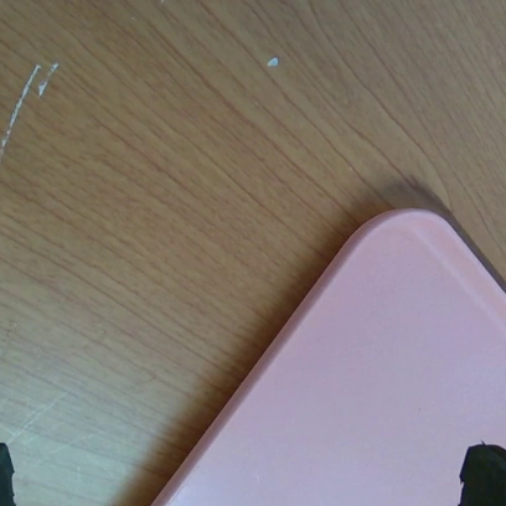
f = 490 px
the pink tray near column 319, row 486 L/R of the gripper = right
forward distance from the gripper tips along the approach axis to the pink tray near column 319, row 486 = 10.7 cm
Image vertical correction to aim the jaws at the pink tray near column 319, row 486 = down
